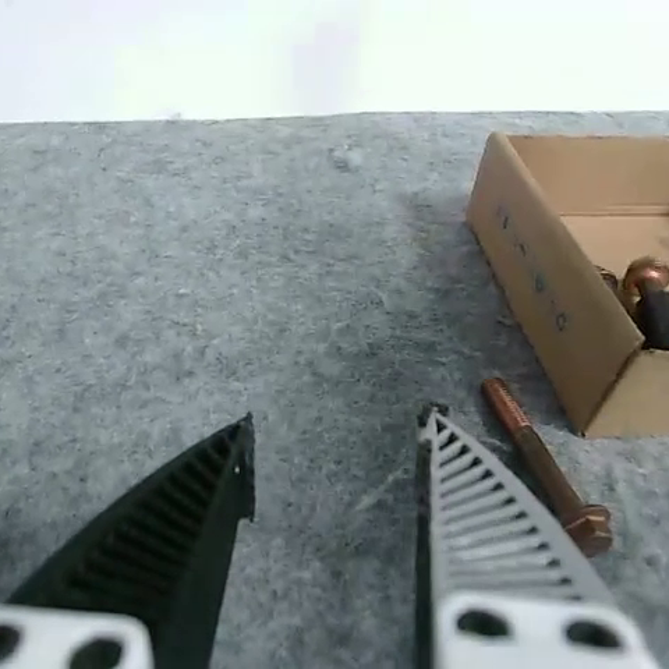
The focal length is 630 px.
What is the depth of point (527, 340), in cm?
28.5
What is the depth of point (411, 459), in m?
0.23
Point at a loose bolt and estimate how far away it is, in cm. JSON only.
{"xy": [544, 460], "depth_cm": 22.4}
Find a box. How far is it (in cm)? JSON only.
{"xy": [544, 293], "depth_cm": 27.0}
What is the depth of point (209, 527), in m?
0.10
